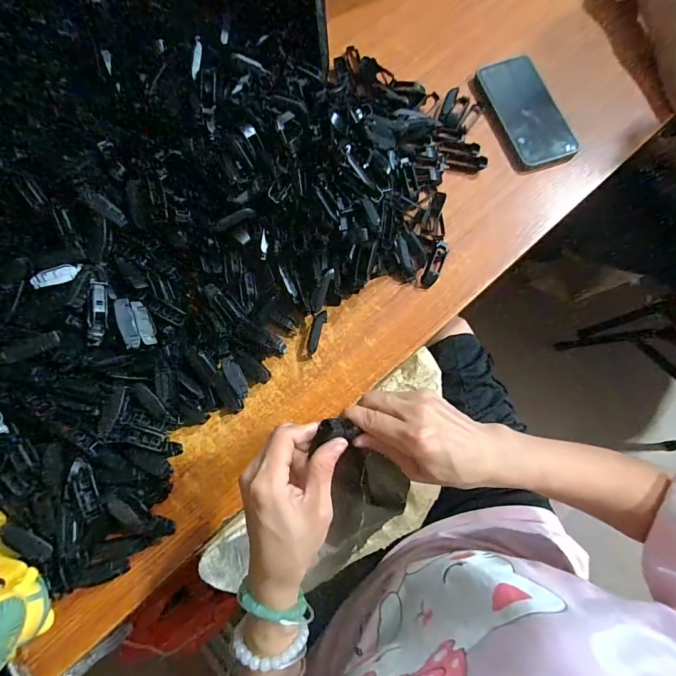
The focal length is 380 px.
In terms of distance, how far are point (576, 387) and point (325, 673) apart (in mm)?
956

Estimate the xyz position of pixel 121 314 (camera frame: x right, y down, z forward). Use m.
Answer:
(-0.208, -0.023, 0.367)

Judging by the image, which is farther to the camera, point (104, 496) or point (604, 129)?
point (604, 129)

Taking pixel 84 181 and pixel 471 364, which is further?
pixel 471 364

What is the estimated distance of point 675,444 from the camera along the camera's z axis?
0.896 metres

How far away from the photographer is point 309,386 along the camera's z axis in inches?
16.75

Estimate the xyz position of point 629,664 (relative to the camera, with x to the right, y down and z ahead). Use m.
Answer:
(0.140, 0.157, 0.184)

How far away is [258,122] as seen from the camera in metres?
0.416

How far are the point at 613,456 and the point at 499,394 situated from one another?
0.208 meters

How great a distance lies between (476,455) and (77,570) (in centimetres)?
38.4

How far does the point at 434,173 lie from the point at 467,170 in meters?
0.043

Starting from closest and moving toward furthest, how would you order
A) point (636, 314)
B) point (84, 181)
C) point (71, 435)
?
point (71, 435) < point (84, 181) < point (636, 314)

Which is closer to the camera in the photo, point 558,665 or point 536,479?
point 558,665

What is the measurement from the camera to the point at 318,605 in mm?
480

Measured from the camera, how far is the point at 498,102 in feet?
1.674

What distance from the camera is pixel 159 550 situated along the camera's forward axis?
1.261 feet

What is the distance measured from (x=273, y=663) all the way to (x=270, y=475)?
135mm

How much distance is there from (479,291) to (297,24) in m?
0.372

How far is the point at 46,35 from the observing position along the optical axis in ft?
1.307

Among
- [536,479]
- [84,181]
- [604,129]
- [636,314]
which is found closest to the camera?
[536,479]

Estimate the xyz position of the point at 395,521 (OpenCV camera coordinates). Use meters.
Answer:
(0.059, 0.186, 0.387)

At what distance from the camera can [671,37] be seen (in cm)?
48.2

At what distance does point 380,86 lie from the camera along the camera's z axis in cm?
51.4
